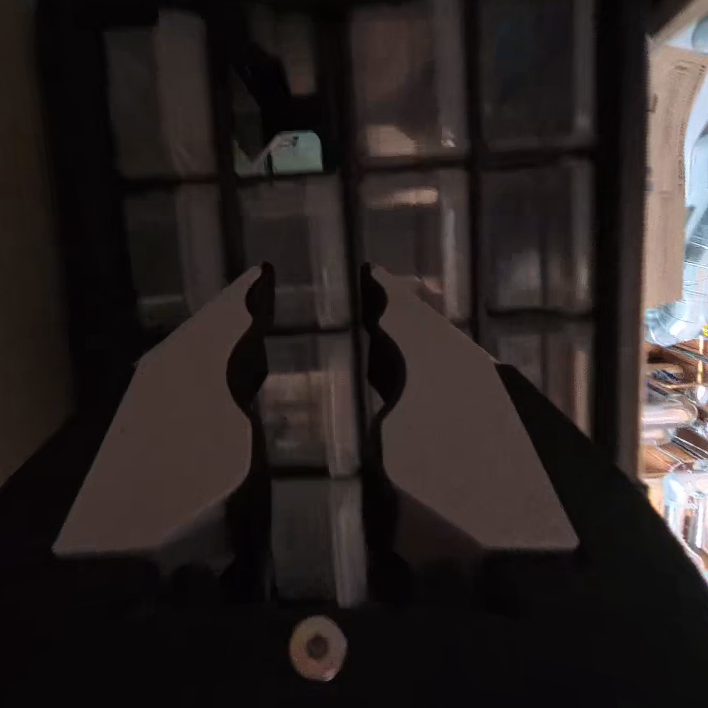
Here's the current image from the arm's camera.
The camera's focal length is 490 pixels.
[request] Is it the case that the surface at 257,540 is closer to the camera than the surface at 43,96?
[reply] no
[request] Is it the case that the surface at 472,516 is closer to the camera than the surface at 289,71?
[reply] yes
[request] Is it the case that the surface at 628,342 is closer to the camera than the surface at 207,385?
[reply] no
